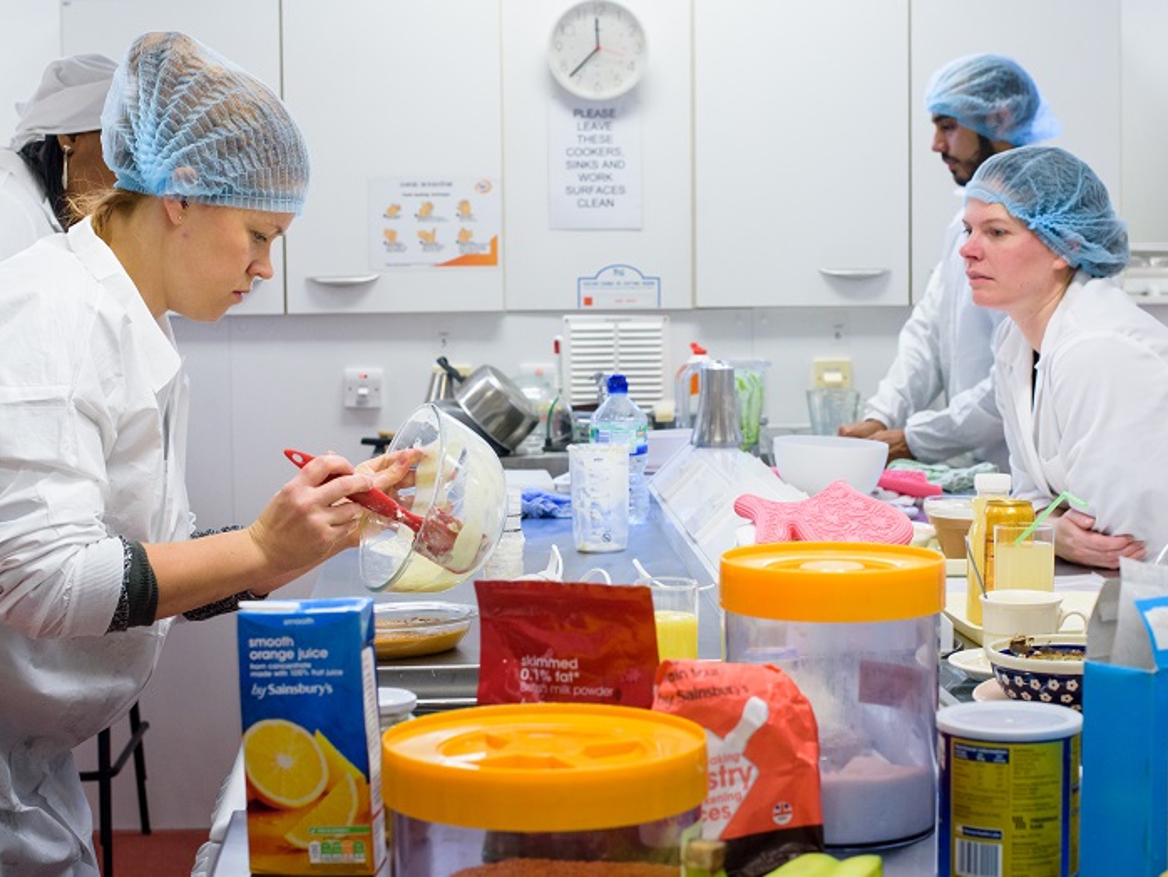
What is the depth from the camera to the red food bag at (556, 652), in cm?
117.0
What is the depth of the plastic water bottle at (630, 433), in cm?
295.9
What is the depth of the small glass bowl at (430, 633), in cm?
176.2
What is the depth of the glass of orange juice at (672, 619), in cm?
146.4
